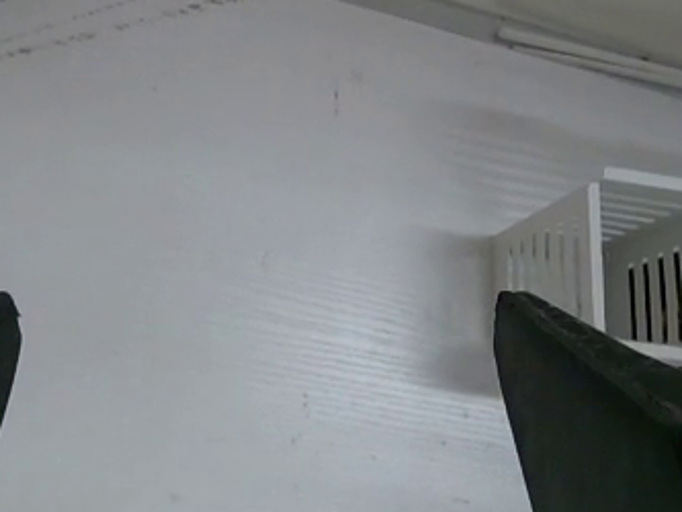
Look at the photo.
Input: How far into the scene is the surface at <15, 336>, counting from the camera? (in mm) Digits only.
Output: 150
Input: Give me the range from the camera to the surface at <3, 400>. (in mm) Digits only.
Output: 142
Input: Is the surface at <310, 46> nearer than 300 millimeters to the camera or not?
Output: Nope.
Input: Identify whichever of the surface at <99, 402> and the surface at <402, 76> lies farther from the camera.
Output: surface at <402, 76>
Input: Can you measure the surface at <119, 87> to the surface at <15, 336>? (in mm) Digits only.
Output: 307
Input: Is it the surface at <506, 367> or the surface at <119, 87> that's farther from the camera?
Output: surface at <119, 87>
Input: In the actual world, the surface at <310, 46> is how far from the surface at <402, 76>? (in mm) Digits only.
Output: 59
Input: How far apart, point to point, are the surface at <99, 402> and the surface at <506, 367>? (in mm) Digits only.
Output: 292
